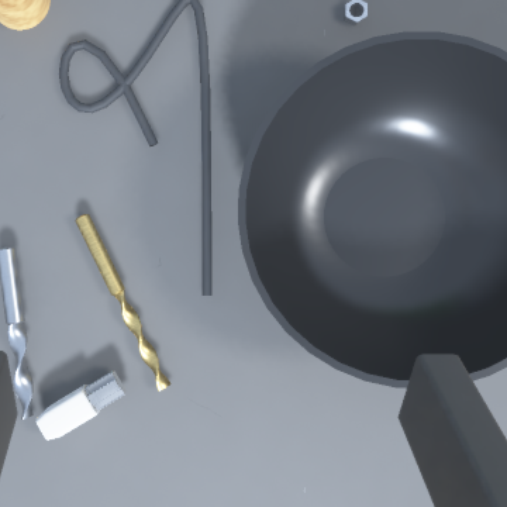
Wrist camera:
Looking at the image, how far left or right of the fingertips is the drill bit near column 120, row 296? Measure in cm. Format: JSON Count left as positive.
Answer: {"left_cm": 3.3}
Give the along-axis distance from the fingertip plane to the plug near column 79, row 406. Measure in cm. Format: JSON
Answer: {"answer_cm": 9.1}
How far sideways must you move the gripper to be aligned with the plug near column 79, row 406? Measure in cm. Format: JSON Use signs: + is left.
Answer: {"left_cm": 5.1}
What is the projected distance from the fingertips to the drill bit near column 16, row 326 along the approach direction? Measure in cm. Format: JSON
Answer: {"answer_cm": 11.8}
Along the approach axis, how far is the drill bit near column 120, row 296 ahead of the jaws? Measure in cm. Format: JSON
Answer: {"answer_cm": 12.4}
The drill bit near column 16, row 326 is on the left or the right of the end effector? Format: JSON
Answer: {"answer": "left"}
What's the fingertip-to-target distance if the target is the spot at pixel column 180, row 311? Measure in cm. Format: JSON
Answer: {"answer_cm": 14.5}
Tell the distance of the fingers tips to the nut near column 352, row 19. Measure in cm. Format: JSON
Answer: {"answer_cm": 20.6}
